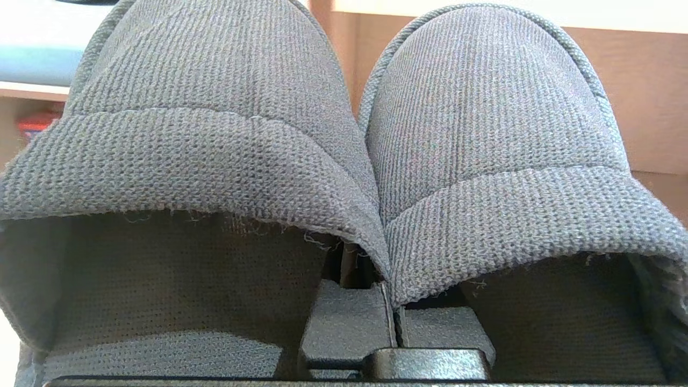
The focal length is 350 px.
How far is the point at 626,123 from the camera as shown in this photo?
105.0 centimetres

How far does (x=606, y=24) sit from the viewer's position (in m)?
0.46
